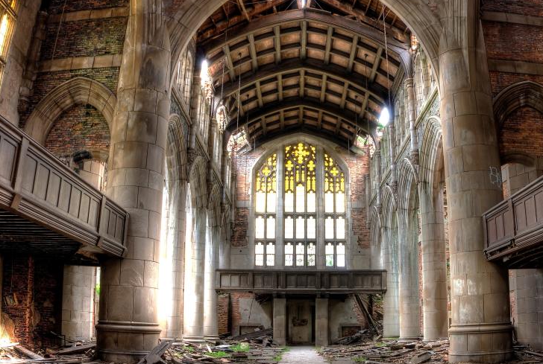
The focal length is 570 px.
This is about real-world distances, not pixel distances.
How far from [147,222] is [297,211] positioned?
20831 mm

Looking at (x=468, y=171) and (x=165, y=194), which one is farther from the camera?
(x=165, y=194)

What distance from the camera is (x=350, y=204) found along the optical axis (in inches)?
1341

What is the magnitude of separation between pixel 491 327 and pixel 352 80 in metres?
16.7

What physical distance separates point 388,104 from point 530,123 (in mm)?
11286

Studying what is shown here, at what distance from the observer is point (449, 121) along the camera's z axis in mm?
14602

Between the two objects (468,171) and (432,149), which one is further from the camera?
(432,149)

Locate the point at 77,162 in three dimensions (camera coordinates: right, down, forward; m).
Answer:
(-5.53, -0.55, 16.52)

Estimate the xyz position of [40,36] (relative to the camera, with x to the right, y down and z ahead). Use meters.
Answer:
(-6.60, -4.16, 16.75)

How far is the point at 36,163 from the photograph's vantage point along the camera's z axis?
9241 mm

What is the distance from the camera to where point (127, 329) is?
1291 cm

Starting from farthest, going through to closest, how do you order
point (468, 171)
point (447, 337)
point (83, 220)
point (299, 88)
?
point (299, 88) > point (447, 337) > point (468, 171) > point (83, 220)

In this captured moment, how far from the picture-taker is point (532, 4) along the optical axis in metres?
16.7

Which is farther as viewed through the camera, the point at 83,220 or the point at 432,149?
the point at 432,149

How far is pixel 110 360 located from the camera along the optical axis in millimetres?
12718

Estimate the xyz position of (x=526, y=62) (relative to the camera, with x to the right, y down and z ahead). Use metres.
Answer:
(7.22, -3.40, 15.92)

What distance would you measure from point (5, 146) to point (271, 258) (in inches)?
1023

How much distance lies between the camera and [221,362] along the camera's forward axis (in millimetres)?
14937

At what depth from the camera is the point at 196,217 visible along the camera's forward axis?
2505 centimetres

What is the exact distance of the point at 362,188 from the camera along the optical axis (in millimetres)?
34134

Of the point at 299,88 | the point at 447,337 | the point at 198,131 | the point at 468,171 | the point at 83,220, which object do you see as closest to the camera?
the point at 83,220

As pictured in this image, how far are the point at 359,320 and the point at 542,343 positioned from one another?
16.8m

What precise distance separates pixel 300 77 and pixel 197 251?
10520 mm
